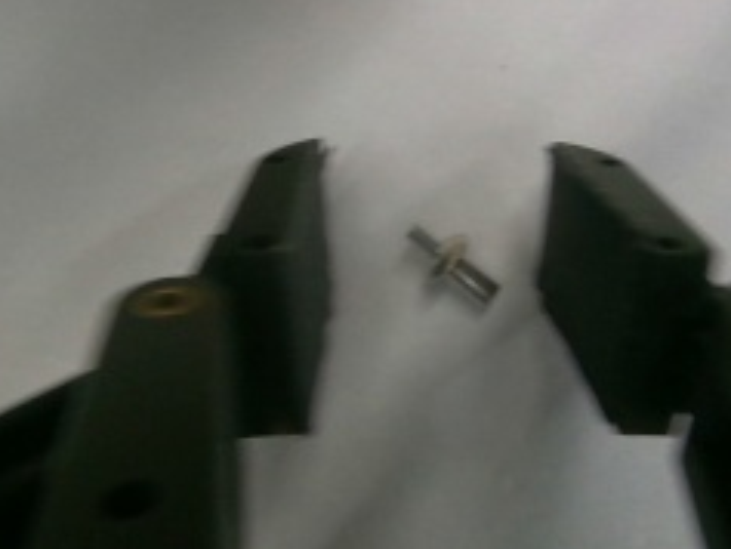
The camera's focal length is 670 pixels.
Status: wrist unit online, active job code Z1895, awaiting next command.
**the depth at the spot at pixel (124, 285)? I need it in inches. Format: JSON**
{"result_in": 4.4}

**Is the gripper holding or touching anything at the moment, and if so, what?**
Nothing, its jaws are open

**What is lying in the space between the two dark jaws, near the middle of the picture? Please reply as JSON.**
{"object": "small metal pin-like part with a collar around it"}

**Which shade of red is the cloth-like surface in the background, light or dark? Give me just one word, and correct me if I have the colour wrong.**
White

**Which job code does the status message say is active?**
The active job code is Z1895.

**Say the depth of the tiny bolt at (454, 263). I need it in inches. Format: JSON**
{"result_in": 4.3}

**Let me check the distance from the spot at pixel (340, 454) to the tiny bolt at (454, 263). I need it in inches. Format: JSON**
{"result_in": 1.4}

